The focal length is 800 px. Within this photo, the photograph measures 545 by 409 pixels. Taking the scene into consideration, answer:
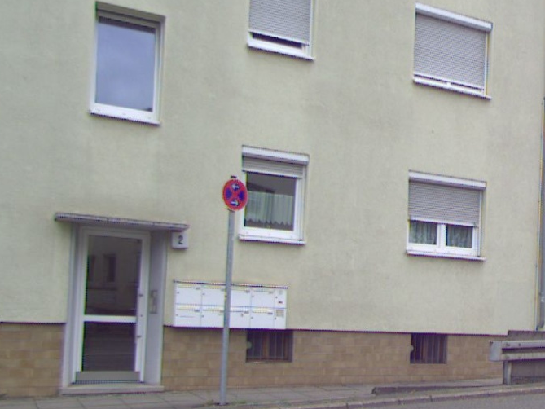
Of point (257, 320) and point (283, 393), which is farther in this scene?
point (257, 320)

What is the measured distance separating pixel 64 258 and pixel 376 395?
15.5 feet

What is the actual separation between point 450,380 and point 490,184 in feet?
13.8

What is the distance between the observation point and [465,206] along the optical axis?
1457 centimetres

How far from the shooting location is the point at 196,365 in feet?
41.5

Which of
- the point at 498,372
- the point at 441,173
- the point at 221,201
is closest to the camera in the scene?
the point at 221,201

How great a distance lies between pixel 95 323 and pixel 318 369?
3.86 m

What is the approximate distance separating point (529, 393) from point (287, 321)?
13.3 ft

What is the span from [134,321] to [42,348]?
1.35 metres

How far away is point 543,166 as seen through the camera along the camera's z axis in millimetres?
15044

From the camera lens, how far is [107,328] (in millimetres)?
14521

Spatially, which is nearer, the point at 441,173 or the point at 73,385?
the point at 73,385

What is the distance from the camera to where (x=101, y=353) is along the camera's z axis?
1405cm

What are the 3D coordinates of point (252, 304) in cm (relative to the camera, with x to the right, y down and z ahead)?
(-29, 150, 1286)

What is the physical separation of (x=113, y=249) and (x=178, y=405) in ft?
23.2

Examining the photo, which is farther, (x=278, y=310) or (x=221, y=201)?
(x=278, y=310)

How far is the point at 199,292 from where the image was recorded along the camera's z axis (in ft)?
41.4

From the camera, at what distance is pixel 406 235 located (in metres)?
14.1

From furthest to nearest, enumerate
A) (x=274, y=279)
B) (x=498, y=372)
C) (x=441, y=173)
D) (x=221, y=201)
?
(x=441, y=173) → (x=274, y=279) → (x=498, y=372) → (x=221, y=201)

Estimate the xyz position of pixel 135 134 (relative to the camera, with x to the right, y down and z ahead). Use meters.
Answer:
(-1.89, -0.96, 12.65)

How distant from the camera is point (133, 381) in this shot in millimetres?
12243

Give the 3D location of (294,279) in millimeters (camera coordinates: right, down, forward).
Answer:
(364, 1166, 13263)

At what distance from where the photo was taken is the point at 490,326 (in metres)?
14.4
